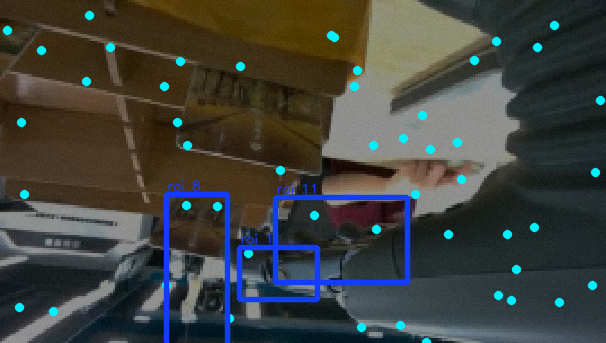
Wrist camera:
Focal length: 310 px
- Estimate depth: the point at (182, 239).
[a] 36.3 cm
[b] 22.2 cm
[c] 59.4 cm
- [b]
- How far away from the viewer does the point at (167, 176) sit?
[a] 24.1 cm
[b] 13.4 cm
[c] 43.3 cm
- [a]
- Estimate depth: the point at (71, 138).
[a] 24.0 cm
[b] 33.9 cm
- [a]
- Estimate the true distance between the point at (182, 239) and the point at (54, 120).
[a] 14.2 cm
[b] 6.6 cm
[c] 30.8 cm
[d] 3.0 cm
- [a]
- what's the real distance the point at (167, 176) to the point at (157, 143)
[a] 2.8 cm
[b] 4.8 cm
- [a]
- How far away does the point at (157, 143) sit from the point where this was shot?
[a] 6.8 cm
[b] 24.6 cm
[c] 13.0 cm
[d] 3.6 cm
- [b]
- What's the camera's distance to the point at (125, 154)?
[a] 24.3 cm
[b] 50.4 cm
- [a]
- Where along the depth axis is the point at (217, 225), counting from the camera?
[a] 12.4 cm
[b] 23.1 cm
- [b]
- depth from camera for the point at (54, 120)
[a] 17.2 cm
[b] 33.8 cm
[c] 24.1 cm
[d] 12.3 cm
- [c]
